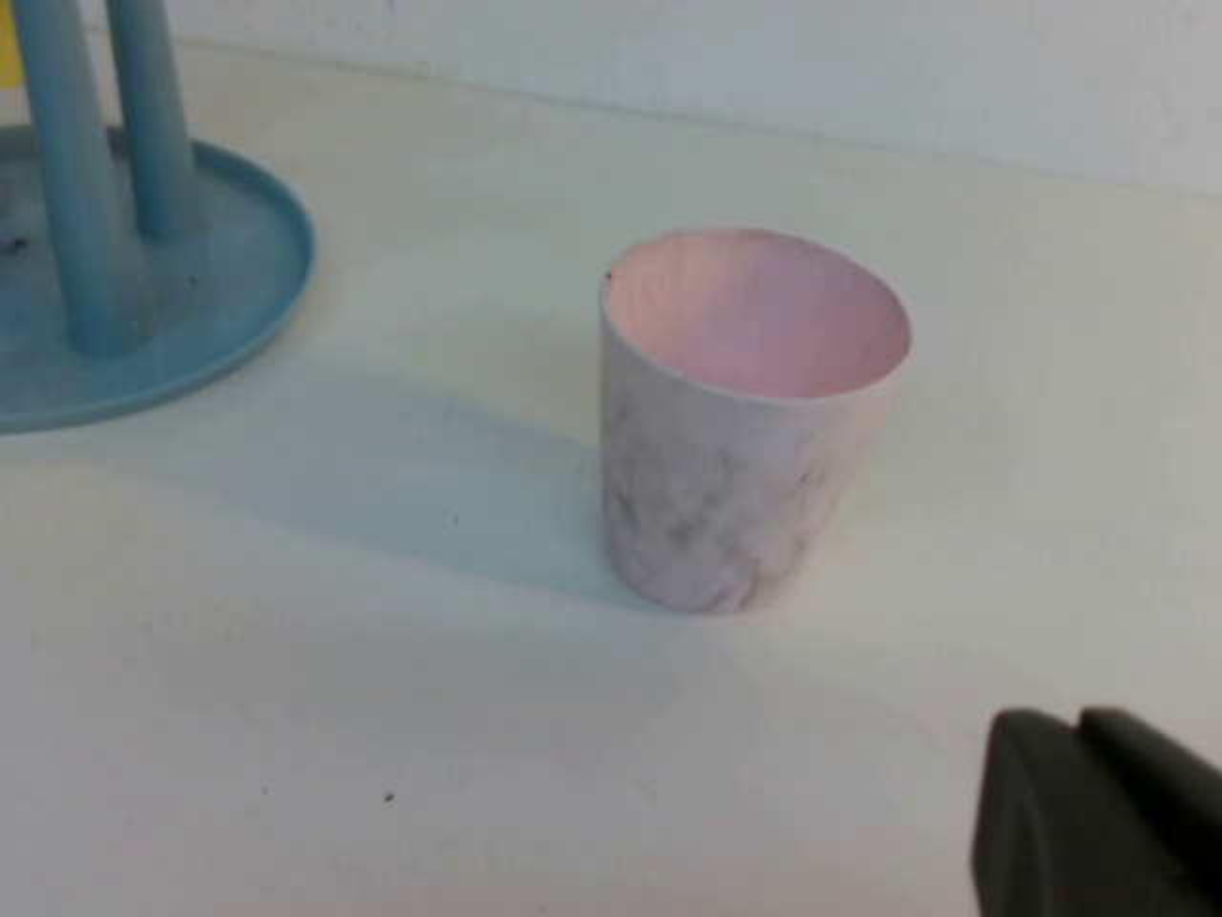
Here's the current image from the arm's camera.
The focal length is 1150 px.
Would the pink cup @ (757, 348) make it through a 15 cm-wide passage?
yep
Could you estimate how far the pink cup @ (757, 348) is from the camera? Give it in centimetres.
35.0 cm
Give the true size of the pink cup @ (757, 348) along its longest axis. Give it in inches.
4.2 in
